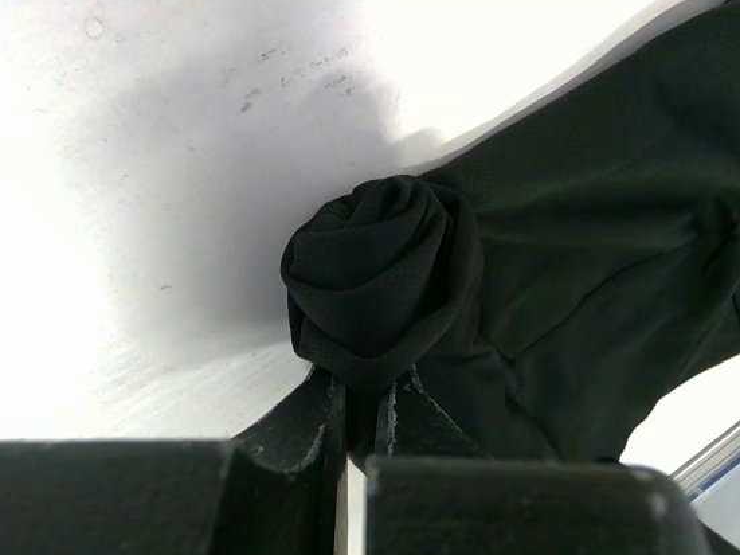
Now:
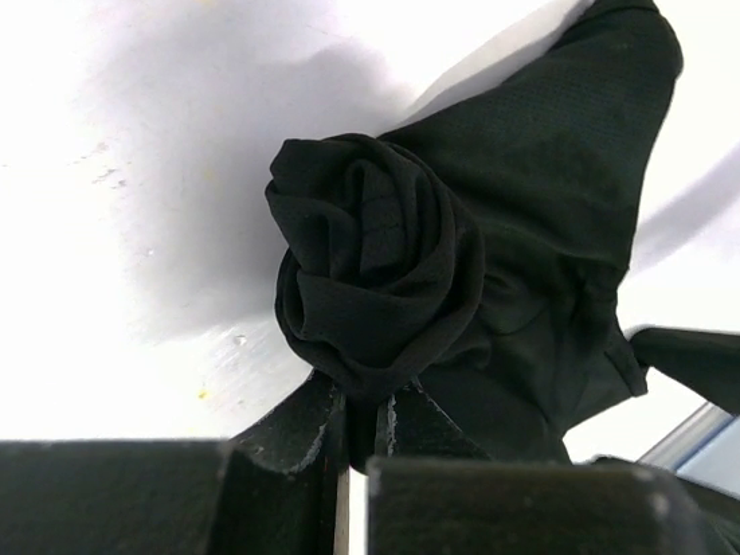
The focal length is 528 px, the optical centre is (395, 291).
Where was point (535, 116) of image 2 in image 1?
[687, 76]
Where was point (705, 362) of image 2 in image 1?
moved
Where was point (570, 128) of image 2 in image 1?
[714, 93]
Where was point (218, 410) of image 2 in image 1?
hidden
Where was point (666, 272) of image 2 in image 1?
out of view
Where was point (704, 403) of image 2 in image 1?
out of view
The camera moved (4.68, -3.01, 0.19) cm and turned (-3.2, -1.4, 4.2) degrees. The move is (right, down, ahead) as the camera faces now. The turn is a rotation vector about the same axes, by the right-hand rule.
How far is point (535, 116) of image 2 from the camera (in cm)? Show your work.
Match in image 1: (687, 76)
Lens distortion: small
Corrected for the turn = (687, 76) rotated by (3.2, 1.4, -4.2) degrees = (694, 15)
Shift in x = 694 - 535 = 159 px
Pixels from centre = 694 - 395 = 299 px
Depth = (focal length * move right - pixels from centre * move ahead) / shift = (528 * 4.68 - 299 * 0.19) / 159 = (2471.04 - 56.81) / 159 = 2414.23 / 159 = 15.2 cm
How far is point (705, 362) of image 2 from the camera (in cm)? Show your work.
Match in image 1: it moved, so can't triangulate
Depth ≈ 18.7 cm
